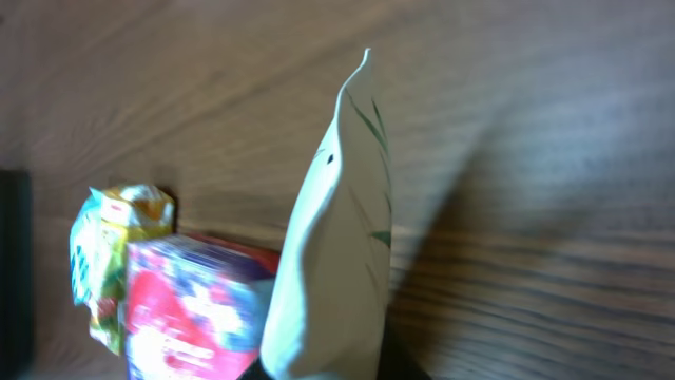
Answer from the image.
If I'm looking through this camera, how far away is the spot at (95, 90), in cm? Digits only. Answer: 41.3
Which is farther out, the spot at (253, 137) or the spot at (502, 134)? Answer: spot at (253, 137)
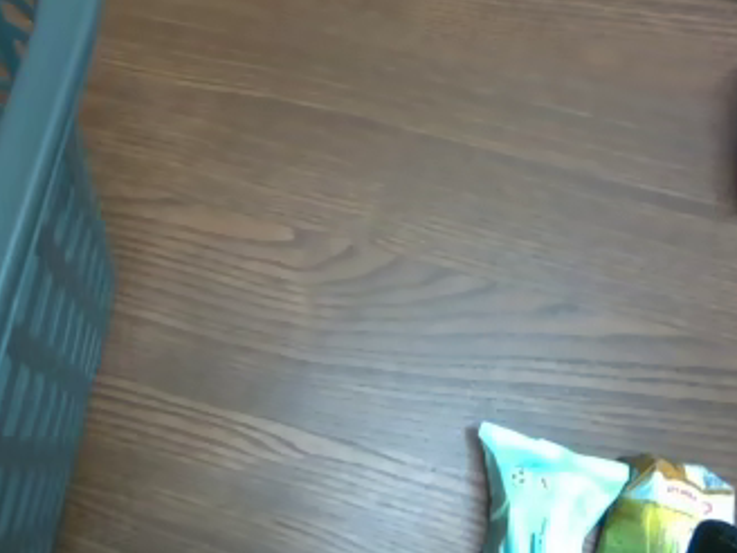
If I'm looking through this camera, how far away is the spot at (281, 327), in cm? Digits only. Answer: 45.6
Which is farther out, the spot at (66, 381) or the spot at (273, 434)? Answer: spot at (273, 434)
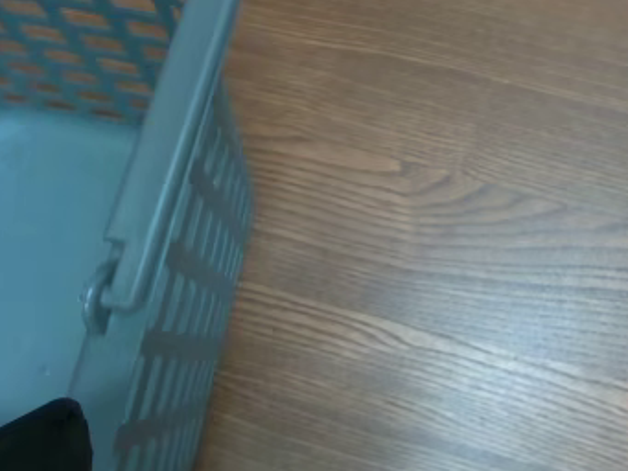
If I'm looking through this camera, how far away is the spot at (56, 107), in cm? Digits only. Answer: 48.2
Which is farther out, the spot at (146, 247) or the spot at (240, 70)? Answer: spot at (240, 70)
